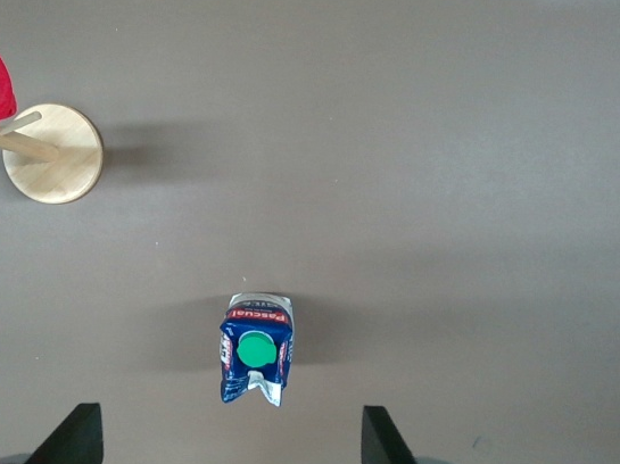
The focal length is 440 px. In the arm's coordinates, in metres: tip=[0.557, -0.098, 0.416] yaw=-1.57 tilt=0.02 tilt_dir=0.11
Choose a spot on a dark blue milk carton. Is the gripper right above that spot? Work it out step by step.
Dark blue milk carton: pixel (257, 328)
Spot straight below the gripper: (250, 311)
Offset right in the image ≈ 0.008 m
Offset up in the image ≈ -0.011 m
Image right, in the arm's axes = (cos(yaw), sin(yaw)) = (cos(-1.57), sin(-1.57)) = (0.001, -1.000)
Image up, in the arm's axes = (-sin(yaw), cos(yaw)) = (1.000, 0.001)
Move = offset right × image right + offset up × image up = 0.008 × (0.001, -1.000) + (-0.011) × (1.000, 0.001) = (-0.011, -0.008) m
Target = tip + move = (0.557, -0.098) + (-0.011, -0.008) = (0.546, -0.106) m
Distance to move = √((-0.011)² + (-0.008)²) = 0.014 m
Lined up (within 0.02 m)? 0.014 < 0.02, so yes
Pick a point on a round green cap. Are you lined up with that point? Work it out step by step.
Round green cap: pixel (257, 350)
Spot straight below the gripper: (250, 311)
Offset right in the image ≈ 0.007 m
Offset up in the image ≈ -0.030 m
Image right, in the arm's axes = (cos(yaw), sin(yaw)) = (cos(-1.57), sin(-1.57)) = (0.001, -1.000)
Image up, in the arm's axes = (-sin(yaw), cos(yaw)) = (1.000, 0.001)
Move = offset right × image right + offset up × image up = 0.007 × (0.001, -1.000) + (-0.030) × (1.000, 0.001) = (-0.030, -0.007) m
Target = tip + move = (0.557, -0.098) + (-0.030, -0.007) = (0.527, -0.105) m
Distance to move = √((-0.030)² + (-0.007)²) = 0.031 m
Lined up (within 0.02 m)? 0.031 ≥ 0.02, so no
